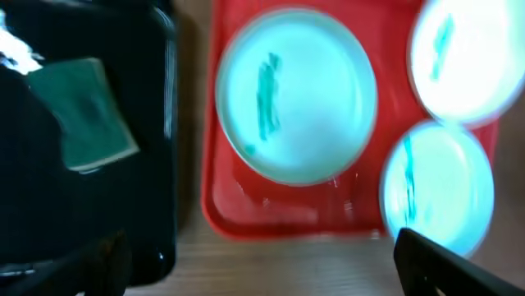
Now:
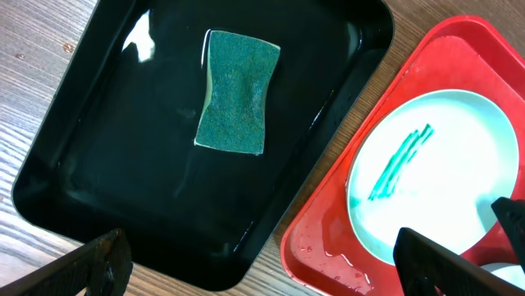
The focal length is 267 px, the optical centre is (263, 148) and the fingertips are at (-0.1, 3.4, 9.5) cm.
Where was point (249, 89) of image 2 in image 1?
[90, 102]
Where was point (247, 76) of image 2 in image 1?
[80, 94]
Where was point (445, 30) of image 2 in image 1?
out of view
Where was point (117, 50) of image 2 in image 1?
out of view
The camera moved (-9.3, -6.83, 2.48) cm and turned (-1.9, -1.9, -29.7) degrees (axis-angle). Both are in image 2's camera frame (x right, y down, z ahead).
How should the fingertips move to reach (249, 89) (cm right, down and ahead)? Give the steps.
In image 1: (90, 102)
Lens distortion: small
Corrected for the turn = (90, 102) rotated by (1.9, 1.9, 29.7) degrees = (147, 17)
Disparity in x = 147 - 249 = -102 px
Pixels from centre = 147 - 263 = -116 px
Depth = (focal length · move right - pixels from centre · move ahead) / disparity = (267 · (-9.3) - (-116) · 2.48) / (-102) = (-2483.1 - (-287.68)) / (-102) = -2195.42 / (-102) = 21.5 cm
Right of the camera = (x - centre x) · depth / focal length = (249 - 263) · 21.5 / 267 = -1.1 cm
Down from the camera = (y - centre y) · depth / focal length = (89 - 148) · 21.5 / 267 = -4.8 cm
From the fingertips = (right, down, depth) - fingertips = (-1.1, -4.8, 21.5) - (-0.1, 3.4, 9.5) = (-1.0, -8.2, 12.0) cm
Between the fingers? no
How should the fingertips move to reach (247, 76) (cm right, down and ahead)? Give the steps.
In image 1: (80, 94)
Lens distortion: small
Corrected for the turn = (80, 94) rotated by (1.9, 1.9, 29.7) degrees = (142, 5)
Disparity in x = 142 - 247 = -105 px
Pixels from centre = 142 - 263 = -121 px
Depth = (focal length · move right - pixels from centre · move ahead) / disparity = (267 · (-9.3) - (-121) · 2.48) / (-105) = (-2483.1 - (-300.08)) / (-105) = -2183.02 / (-105) = 20.8 cm
Right of the camera = (x - centre x) · depth / focal length = (247 - 263) · 20.8 / 267 = -1.2 cm
Down from the camera = (y - centre y) · depth / focal length = (76 - 148) · 20.8 / 267 = -5.6 cm
From the fingertips = (right, down, depth) - fingertips = (-1.2, -5.6, 20.8) - (-0.1, 3.4, 9.5) = (-1.1, -9.0, 11.3) cm
Between the fingers? no
